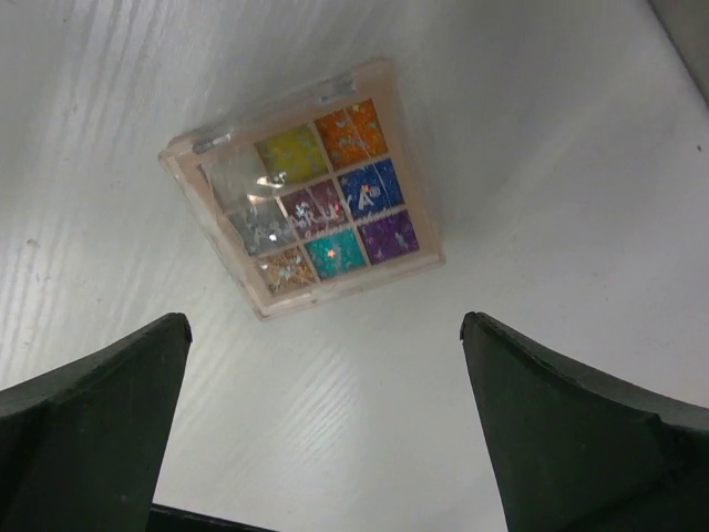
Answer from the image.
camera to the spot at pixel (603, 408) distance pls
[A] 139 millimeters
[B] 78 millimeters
[B]
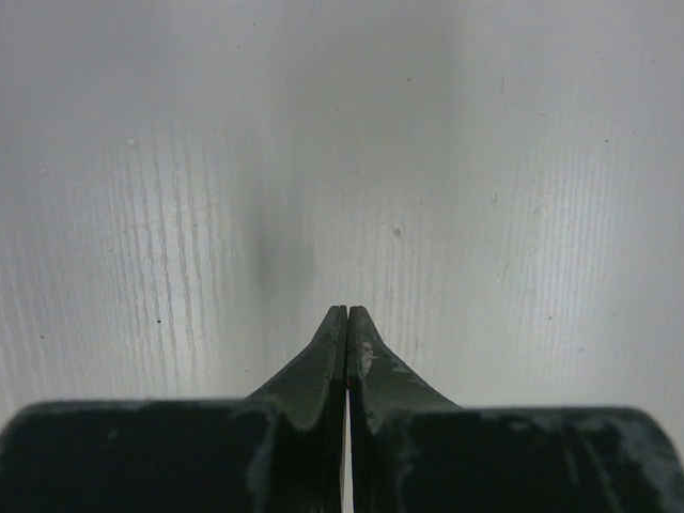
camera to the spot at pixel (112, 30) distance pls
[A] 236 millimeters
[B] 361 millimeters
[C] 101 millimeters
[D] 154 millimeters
[D]
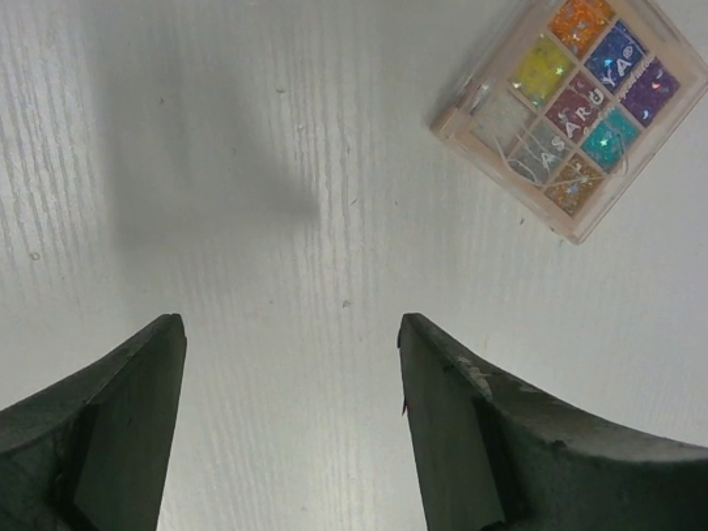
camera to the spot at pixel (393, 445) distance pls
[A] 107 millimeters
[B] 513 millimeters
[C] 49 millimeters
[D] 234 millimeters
[D]
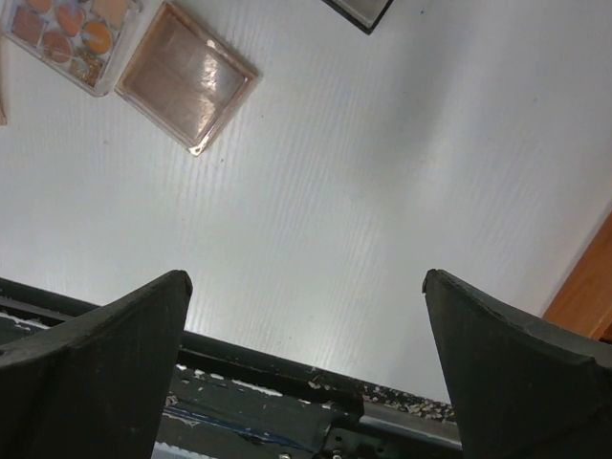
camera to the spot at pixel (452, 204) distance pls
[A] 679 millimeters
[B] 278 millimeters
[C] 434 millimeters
[B]
